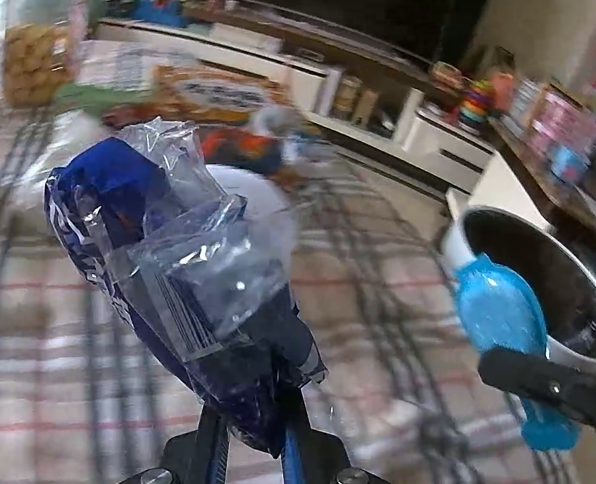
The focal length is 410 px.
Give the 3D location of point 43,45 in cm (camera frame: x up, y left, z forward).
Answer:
(21.1, 24.6, 32.3)

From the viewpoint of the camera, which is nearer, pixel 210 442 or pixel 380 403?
pixel 210 442

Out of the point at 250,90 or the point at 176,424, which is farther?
the point at 250,90

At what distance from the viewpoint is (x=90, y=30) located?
5.326ft

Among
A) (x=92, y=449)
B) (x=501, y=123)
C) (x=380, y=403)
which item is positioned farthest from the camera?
(x=501, y=123)

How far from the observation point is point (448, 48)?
1.576m

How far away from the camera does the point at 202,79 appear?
1.406 ft

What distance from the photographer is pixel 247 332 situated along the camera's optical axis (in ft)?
0.346

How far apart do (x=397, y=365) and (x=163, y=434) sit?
5.24 inches

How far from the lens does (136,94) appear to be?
31.1 centimetres

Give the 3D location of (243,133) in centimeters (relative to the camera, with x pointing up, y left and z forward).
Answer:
(7.6, 3.6, 27.7)

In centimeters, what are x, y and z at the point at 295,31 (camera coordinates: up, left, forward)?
(90.8, -1.0, 159.7)

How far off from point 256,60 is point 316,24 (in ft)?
1.090

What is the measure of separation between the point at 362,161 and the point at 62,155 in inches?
64.54

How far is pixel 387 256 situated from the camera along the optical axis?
0.291 metres

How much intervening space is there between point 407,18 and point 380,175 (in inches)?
28.67

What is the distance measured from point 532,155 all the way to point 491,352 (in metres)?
1.181

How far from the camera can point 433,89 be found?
5.216ft

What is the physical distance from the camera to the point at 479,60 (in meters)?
1.719

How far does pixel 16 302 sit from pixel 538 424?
267 mm

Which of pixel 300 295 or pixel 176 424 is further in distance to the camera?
pixel 300 295

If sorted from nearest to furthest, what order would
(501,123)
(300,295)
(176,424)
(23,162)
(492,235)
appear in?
(176,424)
(300,295)
(23,162)
(492,235)
(501,123)

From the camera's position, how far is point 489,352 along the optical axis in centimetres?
16.6
